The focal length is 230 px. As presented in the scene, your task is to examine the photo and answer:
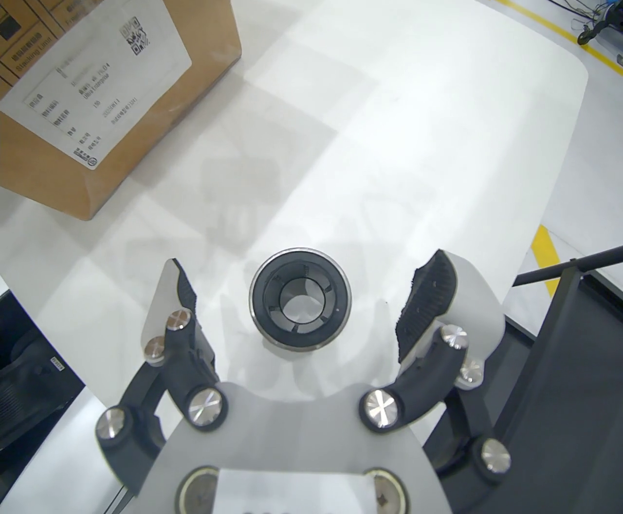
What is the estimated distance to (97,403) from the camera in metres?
0.413

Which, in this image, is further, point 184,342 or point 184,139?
point 184,139

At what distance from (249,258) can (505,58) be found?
0.364 meters

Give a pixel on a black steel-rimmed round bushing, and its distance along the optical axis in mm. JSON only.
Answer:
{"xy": [300, 305], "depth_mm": 184}

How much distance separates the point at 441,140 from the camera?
0.210m

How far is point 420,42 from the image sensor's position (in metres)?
0.239

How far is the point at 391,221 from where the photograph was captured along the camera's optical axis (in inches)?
7.66

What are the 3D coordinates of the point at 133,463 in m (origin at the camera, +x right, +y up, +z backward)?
(-0.044, -0.057, -0.059)

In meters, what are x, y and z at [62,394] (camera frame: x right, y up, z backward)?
(-0.480, -0.289, -0.443)

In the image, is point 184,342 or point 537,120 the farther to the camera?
point 537,120

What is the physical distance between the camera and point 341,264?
0.618ft

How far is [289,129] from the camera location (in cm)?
21.9

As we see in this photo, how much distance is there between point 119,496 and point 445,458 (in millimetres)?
651

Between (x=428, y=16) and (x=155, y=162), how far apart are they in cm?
35.8

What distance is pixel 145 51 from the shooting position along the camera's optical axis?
0.534 feet

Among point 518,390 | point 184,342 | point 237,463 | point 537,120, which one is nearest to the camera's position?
point 237,463

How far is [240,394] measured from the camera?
0.203 ft

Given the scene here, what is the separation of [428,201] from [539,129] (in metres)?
0.157
